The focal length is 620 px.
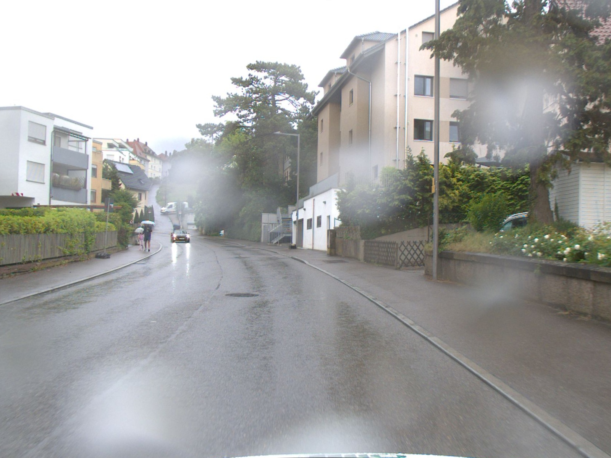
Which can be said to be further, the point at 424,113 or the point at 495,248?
the point at 424,113

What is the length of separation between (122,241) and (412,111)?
20.2 m

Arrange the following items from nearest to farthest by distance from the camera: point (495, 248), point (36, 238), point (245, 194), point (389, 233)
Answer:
1. point (495, 248)
2. point (36, 238)
3. point (389, 233)
4. point (245, 194)

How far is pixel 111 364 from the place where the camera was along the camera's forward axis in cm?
718

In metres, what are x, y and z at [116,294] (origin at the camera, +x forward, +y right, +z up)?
(14.45, -4.38, -1.45)

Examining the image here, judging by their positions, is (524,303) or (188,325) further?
(524,303)

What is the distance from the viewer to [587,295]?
975 cm

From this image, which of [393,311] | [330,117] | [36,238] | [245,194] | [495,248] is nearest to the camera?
[393,311]

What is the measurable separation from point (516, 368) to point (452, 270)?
33.2 feet

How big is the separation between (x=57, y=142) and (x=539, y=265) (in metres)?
47.8

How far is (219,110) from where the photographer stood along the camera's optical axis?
6988 cm

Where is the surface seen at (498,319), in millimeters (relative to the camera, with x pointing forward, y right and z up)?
(9817, 3110, -1387)

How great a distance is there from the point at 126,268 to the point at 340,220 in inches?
635

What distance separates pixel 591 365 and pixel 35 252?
1739 cm

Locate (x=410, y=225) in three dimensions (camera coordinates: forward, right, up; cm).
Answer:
(2768, 473, 14)

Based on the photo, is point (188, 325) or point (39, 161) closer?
point (188, 325)

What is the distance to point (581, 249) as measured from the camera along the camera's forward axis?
1045 centimetres

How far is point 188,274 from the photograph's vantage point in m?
20.9

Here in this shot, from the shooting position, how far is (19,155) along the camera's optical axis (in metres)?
44.6

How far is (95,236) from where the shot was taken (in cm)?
2834

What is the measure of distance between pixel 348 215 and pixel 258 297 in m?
16.8

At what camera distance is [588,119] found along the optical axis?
16.4 m

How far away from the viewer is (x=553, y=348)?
295 inches
